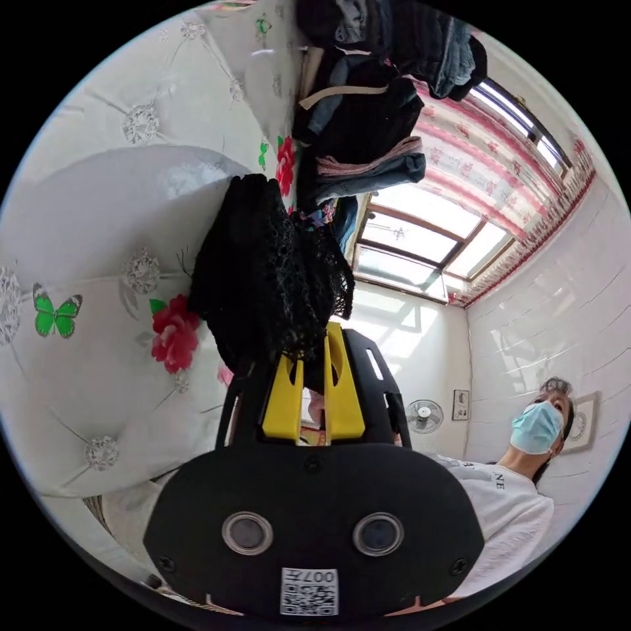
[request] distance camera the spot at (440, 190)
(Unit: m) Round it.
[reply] 1.4 metres
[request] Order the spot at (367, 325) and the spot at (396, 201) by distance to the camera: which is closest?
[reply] the spot at (396, 201)
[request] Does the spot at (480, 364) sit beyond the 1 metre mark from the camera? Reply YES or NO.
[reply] YES
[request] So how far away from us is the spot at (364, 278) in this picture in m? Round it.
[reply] 2.8 metres
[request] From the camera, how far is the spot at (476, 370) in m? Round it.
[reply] 2.5 metres
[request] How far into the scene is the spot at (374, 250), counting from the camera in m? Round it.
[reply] 2.8 metres
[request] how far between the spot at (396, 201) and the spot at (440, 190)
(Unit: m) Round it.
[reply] 0.7 metres
